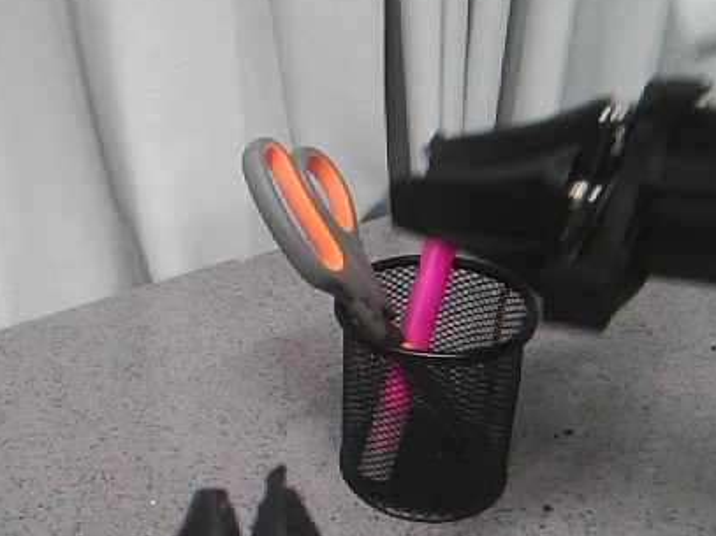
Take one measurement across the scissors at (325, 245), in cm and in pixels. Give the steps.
Physical span ~ 9.5 cm
Edge pixels: (274, 141), (371, 336)
Span in the image = sqrt((371 - 274)**2 + (336 - 141)**2) = 218 px
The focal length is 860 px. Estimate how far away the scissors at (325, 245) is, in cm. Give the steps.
Depth = focal length * physical span / span in the image = 860 * 9.5 / 218 = 37.5 cm
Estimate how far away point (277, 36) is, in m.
0.585
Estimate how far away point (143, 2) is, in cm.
51.4
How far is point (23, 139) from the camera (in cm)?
51.3
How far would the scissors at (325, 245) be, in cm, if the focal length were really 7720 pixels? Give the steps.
Depth = focal length * physical span / span in the image = 7720 * 9.5 / 218 = 336.4 cm
